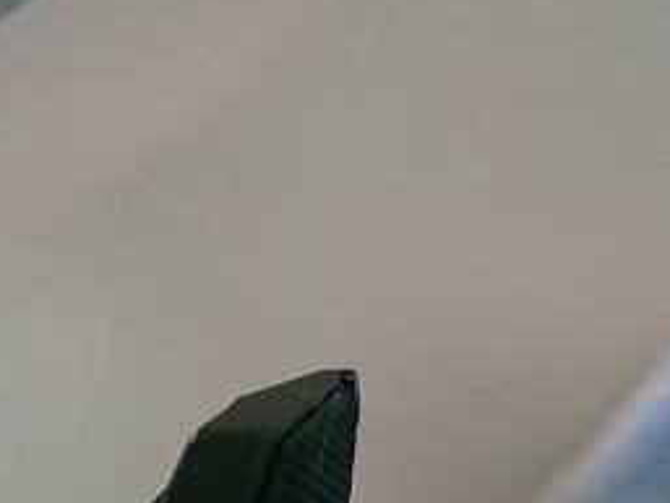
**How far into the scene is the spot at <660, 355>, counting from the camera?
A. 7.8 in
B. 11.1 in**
A

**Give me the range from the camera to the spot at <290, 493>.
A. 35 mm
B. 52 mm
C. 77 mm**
C

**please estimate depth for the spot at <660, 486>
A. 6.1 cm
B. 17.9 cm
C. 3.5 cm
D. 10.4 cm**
B

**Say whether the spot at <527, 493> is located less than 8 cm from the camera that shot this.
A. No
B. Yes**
A

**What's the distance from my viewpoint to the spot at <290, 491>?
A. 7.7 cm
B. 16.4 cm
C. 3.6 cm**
A

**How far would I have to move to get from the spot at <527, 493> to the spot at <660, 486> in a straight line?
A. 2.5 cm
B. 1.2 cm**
A

